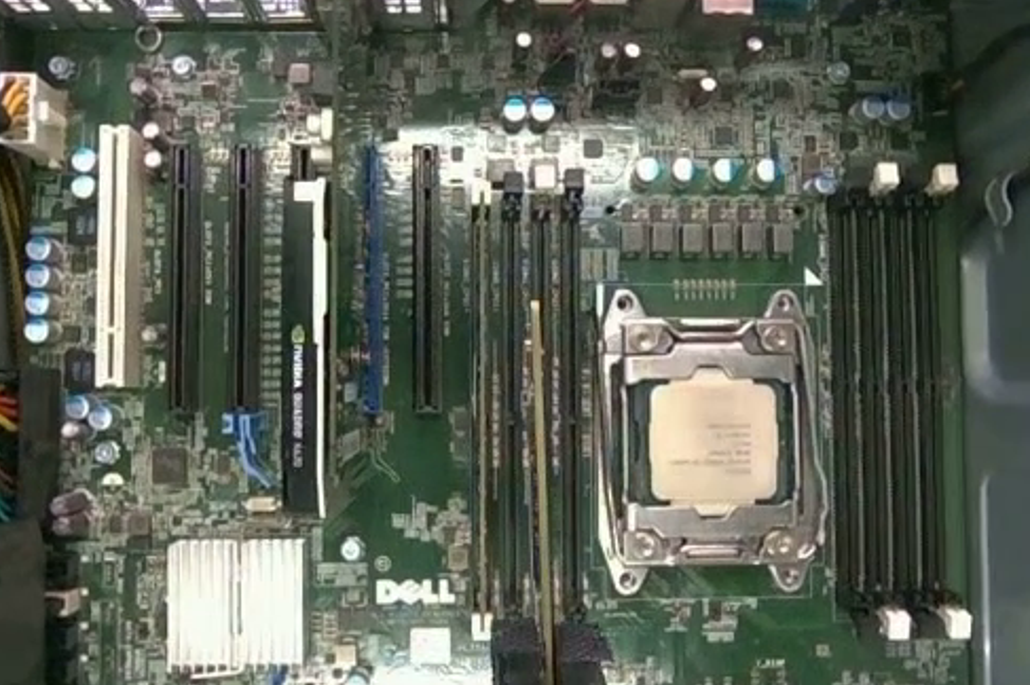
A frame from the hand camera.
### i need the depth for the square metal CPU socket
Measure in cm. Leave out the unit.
28.0

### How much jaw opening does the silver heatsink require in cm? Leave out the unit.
4.3

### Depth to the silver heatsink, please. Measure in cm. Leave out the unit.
27.1

